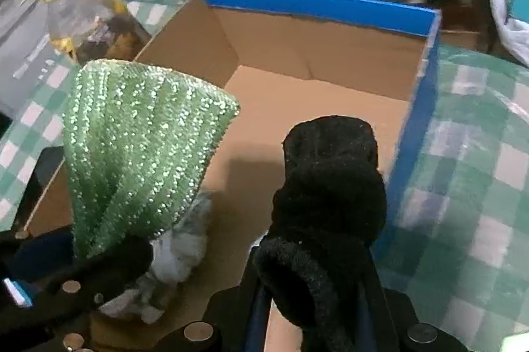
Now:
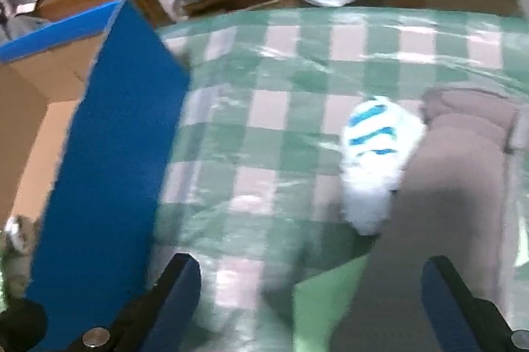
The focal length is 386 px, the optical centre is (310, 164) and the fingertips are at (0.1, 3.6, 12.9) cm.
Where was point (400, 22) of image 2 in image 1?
out of view
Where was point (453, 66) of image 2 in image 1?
out of view
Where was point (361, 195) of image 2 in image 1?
out of view
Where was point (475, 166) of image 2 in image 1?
out of view
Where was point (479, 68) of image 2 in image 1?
out of view
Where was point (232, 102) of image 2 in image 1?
[481, 148]
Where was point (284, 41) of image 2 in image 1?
out of view
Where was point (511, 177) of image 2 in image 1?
out of view
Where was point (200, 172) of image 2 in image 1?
[447, 209]
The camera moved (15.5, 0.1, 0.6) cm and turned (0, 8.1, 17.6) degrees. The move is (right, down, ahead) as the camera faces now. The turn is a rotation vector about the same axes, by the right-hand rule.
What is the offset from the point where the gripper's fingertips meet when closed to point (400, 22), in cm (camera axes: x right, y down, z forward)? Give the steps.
Same point in image 1: out of view, so can't triangulate
Depth by eye: about 31.8 cm
Right of the camera: about 8.0 cm
Down from the camera: about -12.6 cm
From the fingertips = (right, down, depth) - fingertips = (8.0, -12.6, 31.8) - (0.1, 3.6, 12.9) = (7.9, -16.2, 18.9) cm
Between the fingers? no
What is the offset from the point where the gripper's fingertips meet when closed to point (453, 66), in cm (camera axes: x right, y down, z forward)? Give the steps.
Same point in image 1: out of view, so can't triangulate
Depth by eye: about 30.1 cm
Right of the camera: about 12.1 cm
Down from the camera: about -8.3 cm
From the fingertips = (right, down, depth) - fingertips = (12.1, -8.3, 30.1) - (0.1, 3.6, 12.9) = (12.0, -11.9, 17.2) cm
Between the fingers? no
